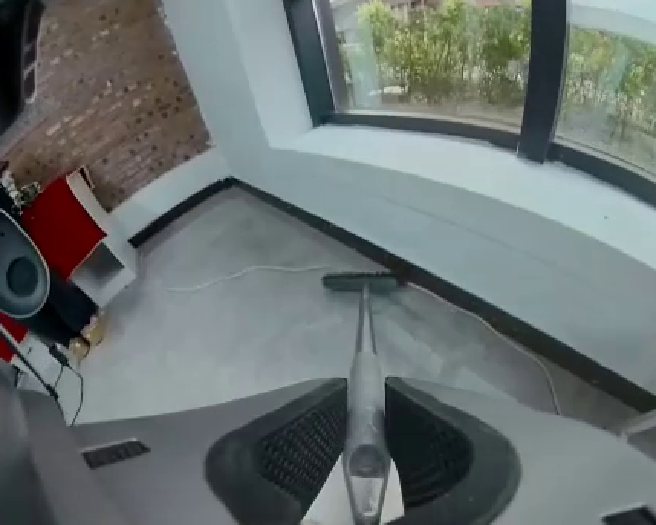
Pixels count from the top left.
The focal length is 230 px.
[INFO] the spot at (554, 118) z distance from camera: 32.5 centimetres
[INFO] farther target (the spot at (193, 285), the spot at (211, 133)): The spot at (211, 133)
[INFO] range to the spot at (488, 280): 48.8 centimetres
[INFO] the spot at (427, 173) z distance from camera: 48.4 centimetres
